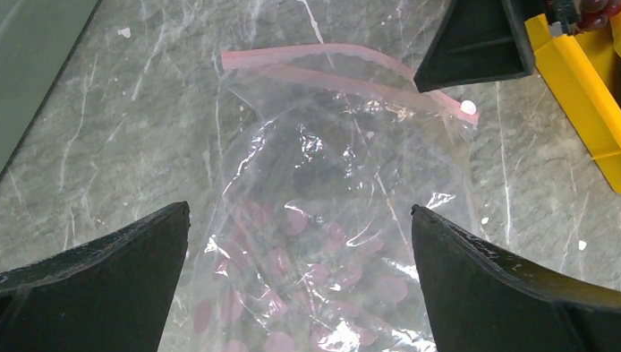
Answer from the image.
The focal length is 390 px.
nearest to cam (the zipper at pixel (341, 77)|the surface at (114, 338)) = The surface at (114, 338)
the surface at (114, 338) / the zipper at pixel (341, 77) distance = 33 cm
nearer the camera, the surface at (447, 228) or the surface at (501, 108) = The surface at (447, 228)
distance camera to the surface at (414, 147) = 39 cm
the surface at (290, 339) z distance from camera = 35 cm
